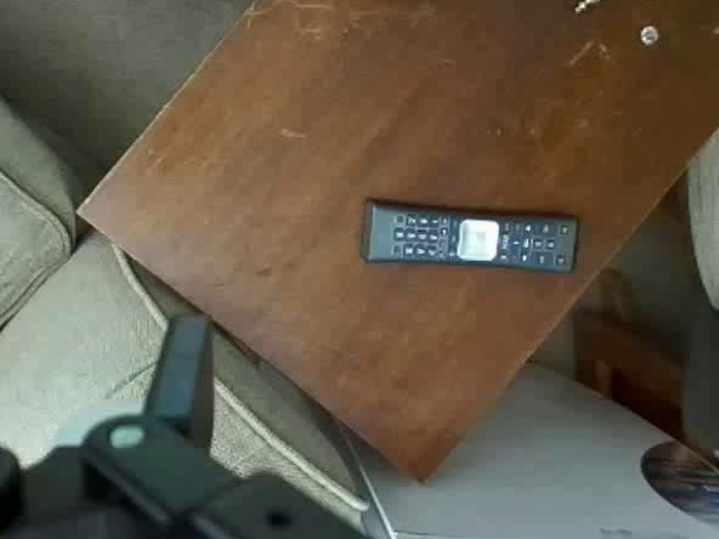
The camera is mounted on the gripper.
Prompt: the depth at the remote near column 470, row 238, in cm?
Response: Close to 79.4cm.

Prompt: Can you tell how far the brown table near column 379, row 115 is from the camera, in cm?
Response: It's about 76.3cm away.

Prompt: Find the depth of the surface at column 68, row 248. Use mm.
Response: Close to 841mm.

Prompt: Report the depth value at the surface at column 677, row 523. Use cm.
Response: I'd estimate 93.5cm.

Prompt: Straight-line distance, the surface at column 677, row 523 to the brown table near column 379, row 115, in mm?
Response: 518mm or so.

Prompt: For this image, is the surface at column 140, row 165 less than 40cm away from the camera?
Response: No.

